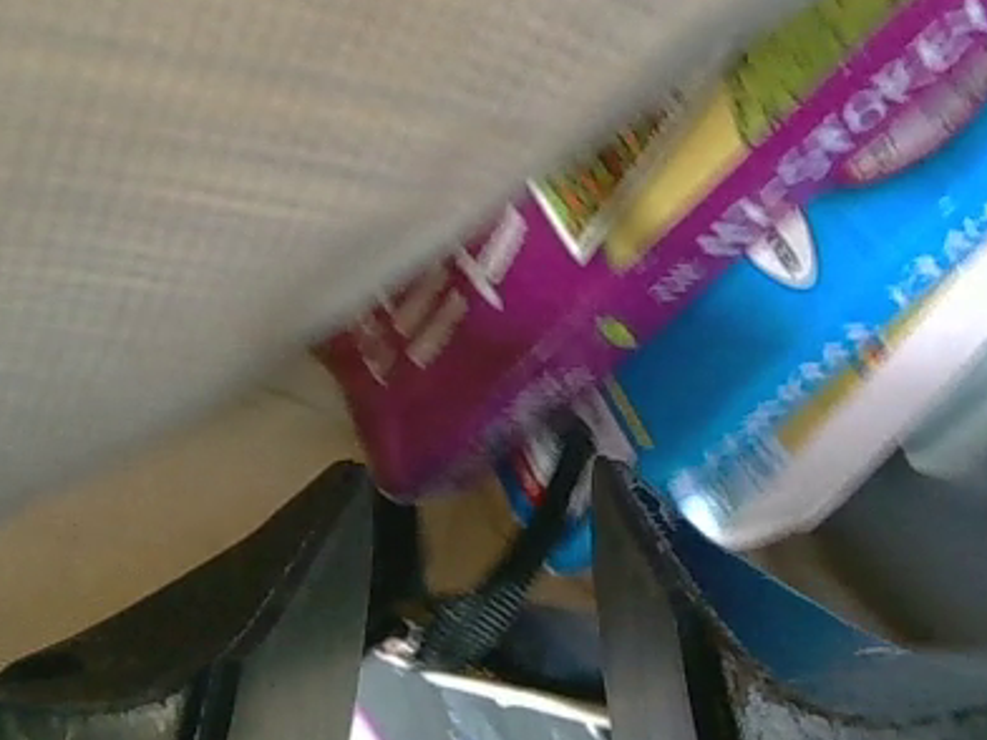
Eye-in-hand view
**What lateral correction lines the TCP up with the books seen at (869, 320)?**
About 52 mm to the right.

